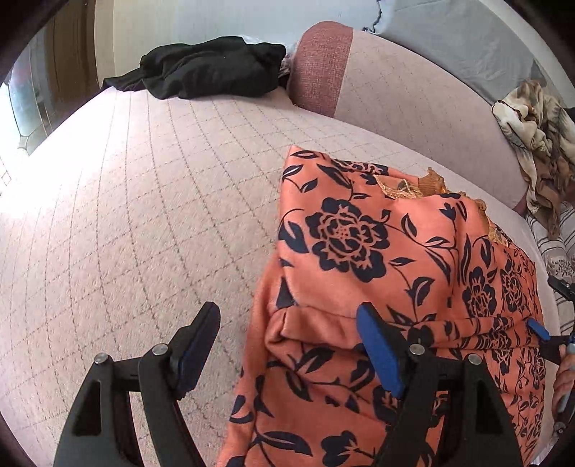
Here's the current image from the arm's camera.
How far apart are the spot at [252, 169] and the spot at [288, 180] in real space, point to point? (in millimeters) 51 millimetres
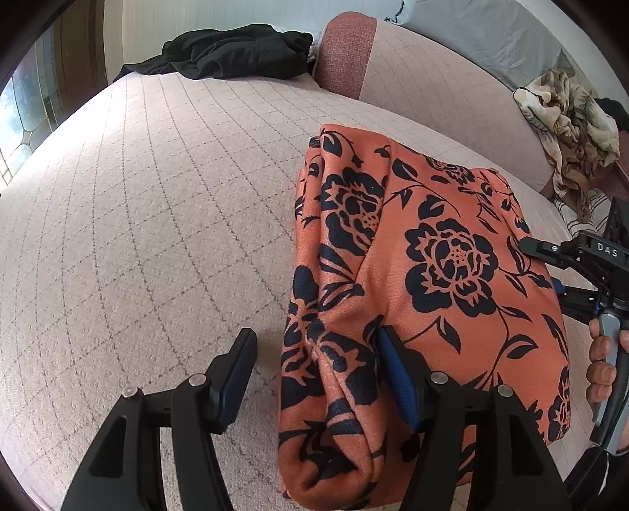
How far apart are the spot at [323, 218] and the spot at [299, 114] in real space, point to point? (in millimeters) 233 millimetres
